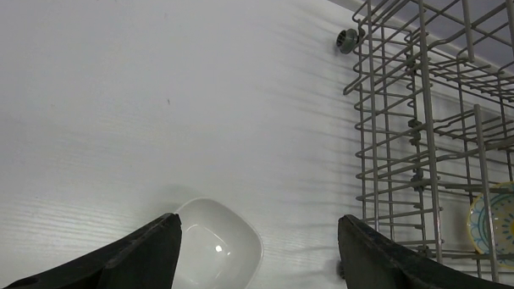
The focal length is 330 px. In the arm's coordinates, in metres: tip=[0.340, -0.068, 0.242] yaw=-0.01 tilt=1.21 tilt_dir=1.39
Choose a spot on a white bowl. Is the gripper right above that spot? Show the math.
White bowl: at (221, 254)
Going straight down, the gripper lands at: (181, 256)
Gap right in the image ≈ 0.042 m
Gap up in the image ≈ 0.002 m
Image right, in the arm's axes = (cos(yaw), sin(yaw)) = (cos(-0.01), sin(-0.01)) = (1.000, -0.010)
Image up, in the arm's axes = (-sin(yaw), cos(yaw)) = (0.010, 1.000)
Move = gap right * image right + gap up * image up = 0.042 * (1.000, -0.010) + 0.002 * (0.010, 1.000) = (0.042, 0.002) m
Goal = tip + move = (0.340, -0.068) + (0.042, 0.002) = (0.382, -0.066) m
Length of the move = sqrt(0.042^2 + 0.002^2) = 0.042 m
Lined up (within 0.02 m)? 0.042 >= 0.02, so no
